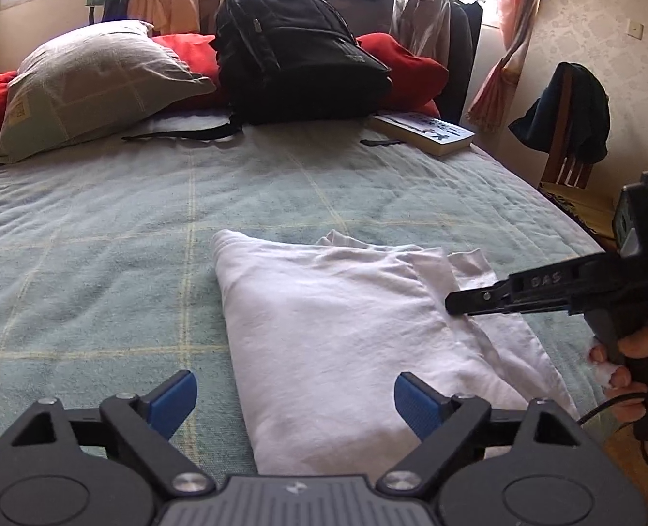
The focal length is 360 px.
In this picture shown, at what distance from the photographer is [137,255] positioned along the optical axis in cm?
30.0

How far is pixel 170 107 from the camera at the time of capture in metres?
0.640

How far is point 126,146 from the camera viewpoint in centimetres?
52.0

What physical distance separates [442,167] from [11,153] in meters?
0.808

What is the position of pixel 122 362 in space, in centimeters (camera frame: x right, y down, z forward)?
(-13.5, 6.5, 20.9)

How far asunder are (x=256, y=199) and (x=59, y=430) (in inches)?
14.44

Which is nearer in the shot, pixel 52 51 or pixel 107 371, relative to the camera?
pixel 107 371

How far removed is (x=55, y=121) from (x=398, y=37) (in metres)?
1.888

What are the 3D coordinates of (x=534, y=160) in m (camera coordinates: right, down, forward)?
(1.119, -0.557, 1.622)

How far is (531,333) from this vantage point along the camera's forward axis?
29.3 centimetres

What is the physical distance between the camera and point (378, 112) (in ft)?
2.814

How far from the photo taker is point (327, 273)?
29.2 cm

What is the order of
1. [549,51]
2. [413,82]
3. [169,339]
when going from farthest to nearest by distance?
[549,51] → [413,82] → [169,339]

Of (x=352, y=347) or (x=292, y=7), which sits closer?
(x=352, y=347)

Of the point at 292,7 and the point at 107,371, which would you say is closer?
the point at 107,371

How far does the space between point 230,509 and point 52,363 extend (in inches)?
8.88

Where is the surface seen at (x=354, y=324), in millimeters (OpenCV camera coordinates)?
(22, 43, 253)

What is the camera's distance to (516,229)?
501mm

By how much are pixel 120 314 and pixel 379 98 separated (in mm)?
692

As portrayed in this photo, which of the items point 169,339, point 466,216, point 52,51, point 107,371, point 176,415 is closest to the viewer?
point 176,415

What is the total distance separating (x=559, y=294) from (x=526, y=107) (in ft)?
6.361

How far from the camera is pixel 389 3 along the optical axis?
5.245 feet

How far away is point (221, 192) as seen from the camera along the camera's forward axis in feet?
1.368
